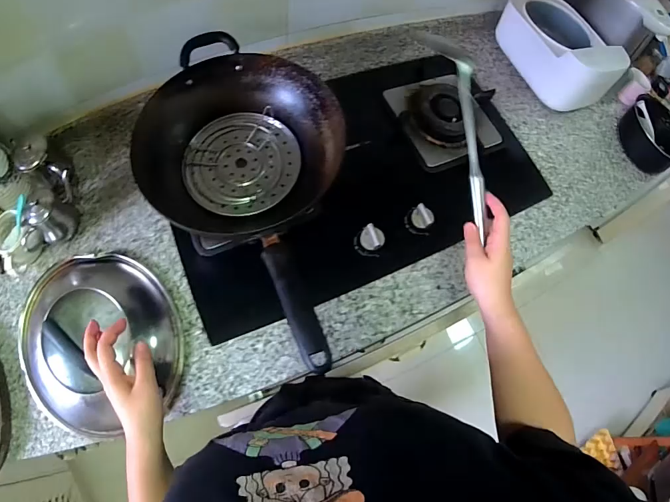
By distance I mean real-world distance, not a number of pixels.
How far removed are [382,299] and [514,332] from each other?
0.860 feet

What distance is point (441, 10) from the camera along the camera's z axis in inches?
32.76

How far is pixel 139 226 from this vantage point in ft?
2.137

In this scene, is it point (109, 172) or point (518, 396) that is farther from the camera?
point (109, 172)

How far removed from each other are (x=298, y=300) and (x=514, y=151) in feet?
1.945

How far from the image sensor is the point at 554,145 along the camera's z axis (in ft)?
2.602

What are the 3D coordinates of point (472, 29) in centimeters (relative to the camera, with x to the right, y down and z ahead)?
(35.4, -56.0, 89.0)

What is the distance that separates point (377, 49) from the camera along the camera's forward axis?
0.817 m

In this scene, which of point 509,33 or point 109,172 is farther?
point 509,33

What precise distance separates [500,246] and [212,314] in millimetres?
431

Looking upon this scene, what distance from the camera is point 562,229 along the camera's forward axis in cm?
73.1

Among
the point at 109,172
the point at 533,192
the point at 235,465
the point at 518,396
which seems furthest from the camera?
the point at 533,192

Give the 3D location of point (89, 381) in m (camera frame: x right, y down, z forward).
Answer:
(-0.367, 0.205, 0.512)

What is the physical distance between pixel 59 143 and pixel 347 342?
2.215ft

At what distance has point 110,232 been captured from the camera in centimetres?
64.0

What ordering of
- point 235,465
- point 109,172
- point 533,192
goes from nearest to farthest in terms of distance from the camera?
point 235,465
point 109,172
point 533,192

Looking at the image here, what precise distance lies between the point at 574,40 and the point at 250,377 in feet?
3.175

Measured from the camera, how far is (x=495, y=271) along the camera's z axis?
17.51 inches

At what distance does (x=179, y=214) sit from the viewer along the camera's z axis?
1.669ft

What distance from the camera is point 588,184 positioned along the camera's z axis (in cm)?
77.1

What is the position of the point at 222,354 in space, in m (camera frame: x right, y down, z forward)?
(-0.173, 0.163, 0.602)

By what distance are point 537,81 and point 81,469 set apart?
1808mm
